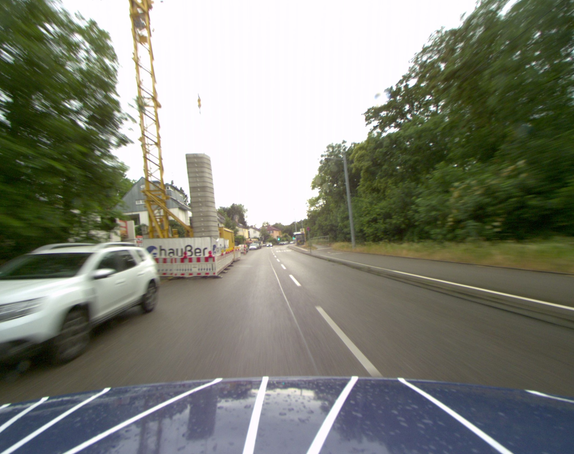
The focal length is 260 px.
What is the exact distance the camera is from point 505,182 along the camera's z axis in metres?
11.5

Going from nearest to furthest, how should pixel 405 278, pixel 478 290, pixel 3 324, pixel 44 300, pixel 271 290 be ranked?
1. pixel 3 324
2. pixel 44 300
3. pixel 478 290
4. pixel 271 290
5. pixel 405 278

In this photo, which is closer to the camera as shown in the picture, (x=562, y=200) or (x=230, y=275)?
(x=562, y=200)

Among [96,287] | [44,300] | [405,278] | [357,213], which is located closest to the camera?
[44,300]

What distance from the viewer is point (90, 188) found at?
7766 millimetres

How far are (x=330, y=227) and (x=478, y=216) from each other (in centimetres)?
2623

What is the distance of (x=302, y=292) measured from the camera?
838 cm

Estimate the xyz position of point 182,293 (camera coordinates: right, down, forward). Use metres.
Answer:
(-3.67, 2.33, 8.82)

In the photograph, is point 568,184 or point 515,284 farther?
point 568,184

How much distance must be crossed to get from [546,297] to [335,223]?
29.5m

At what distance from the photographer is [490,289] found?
6.93 m

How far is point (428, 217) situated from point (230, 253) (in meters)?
12.4

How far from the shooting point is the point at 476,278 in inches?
327

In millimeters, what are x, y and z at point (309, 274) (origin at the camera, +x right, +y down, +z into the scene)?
(1012, 2277, 12702)

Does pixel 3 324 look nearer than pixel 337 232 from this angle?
Yes

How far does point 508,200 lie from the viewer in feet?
36.8

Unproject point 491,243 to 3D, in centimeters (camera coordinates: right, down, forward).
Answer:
(862, 74, 1193)

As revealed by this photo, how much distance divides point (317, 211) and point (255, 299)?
7170 centimetres

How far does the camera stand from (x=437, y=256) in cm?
1273

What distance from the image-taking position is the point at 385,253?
679 inches

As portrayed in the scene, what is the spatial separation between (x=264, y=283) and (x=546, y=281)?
8122 mm

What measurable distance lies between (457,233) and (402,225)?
6.25 meters

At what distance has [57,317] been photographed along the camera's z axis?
313 centimetres
